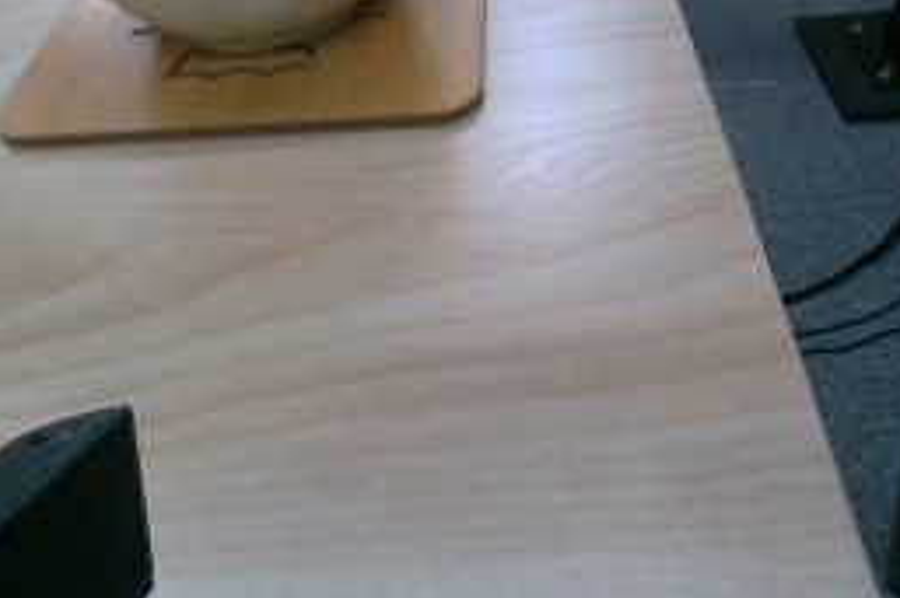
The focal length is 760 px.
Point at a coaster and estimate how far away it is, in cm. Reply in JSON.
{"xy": [117, 82], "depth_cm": 22.2}
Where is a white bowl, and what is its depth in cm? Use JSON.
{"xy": [229, 8], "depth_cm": 20.1}
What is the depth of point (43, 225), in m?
0.19
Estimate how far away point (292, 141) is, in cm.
20.3
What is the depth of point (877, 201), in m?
1.11
